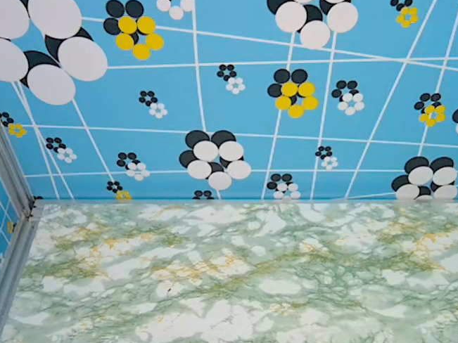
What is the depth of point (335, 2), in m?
0.908
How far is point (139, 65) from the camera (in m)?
0.992
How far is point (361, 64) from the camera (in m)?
0.996
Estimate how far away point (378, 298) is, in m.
1.059
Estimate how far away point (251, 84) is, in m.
1.034
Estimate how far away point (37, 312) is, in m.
1.040
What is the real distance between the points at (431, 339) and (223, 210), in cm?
53.2
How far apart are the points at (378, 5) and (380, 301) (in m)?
0.554
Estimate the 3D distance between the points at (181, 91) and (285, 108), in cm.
21.9
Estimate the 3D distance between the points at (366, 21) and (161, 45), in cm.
37.8
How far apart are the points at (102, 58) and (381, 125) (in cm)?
58.2
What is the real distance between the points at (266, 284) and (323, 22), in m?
0.515
